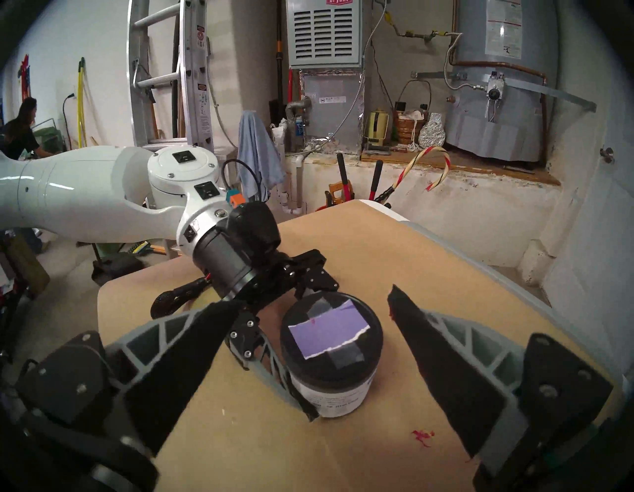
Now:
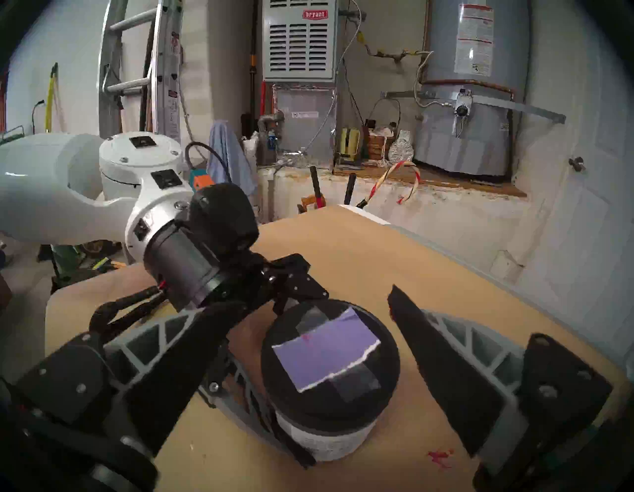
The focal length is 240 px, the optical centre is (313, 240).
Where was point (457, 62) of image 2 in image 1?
[487, 43]
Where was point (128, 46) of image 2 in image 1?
[154, 37]
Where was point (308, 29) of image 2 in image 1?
[333, 14]
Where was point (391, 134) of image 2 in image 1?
[422, 117]
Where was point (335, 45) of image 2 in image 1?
[361, 29]
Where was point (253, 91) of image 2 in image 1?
[281, 77]
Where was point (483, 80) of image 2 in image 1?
[514, 63]
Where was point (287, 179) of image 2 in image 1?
[315, 165]
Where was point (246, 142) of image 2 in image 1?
[274, 130]
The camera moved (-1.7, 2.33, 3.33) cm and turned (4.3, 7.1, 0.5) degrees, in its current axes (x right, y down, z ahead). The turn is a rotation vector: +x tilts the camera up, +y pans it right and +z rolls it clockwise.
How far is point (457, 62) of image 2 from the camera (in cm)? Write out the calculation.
Same point in image 1: (487, 43)
Lens distortion: too large to triangulate
Depth: about 107.9 cm
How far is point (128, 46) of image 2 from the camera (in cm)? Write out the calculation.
Same point in image 1: (154, 37)
Lens distortion: too large to triangulate
Depth: about 101.3 cm
